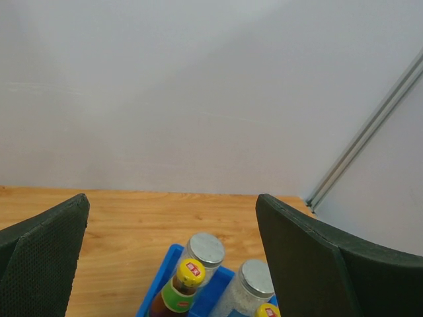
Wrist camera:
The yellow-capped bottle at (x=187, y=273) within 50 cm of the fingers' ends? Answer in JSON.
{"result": true}
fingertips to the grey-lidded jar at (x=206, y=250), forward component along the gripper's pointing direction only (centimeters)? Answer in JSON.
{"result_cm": 8.8}
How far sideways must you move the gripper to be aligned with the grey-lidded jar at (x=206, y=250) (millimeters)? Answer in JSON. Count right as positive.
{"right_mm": 45}
